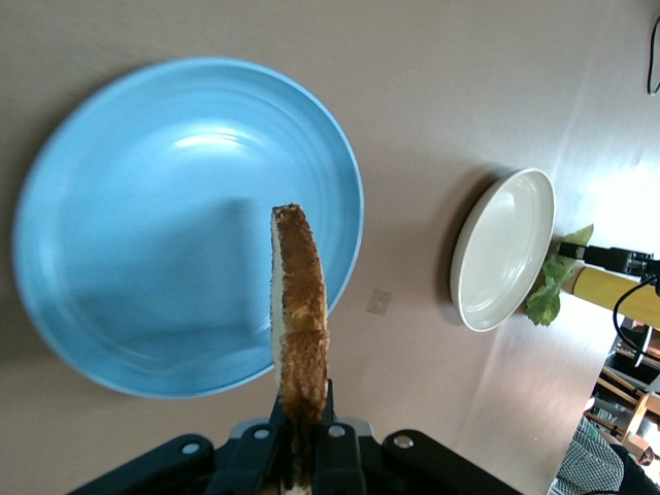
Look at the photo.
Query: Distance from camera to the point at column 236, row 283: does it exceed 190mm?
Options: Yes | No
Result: Yes
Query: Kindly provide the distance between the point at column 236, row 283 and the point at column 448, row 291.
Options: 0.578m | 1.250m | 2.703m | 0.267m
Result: 0.267m
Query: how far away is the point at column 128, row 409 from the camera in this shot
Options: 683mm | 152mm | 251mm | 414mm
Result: 251mm
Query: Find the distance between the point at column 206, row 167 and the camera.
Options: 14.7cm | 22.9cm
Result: 22.9cm
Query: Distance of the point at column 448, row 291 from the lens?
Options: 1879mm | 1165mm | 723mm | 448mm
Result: 448mm
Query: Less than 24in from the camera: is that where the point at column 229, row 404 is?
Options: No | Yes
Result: Yes
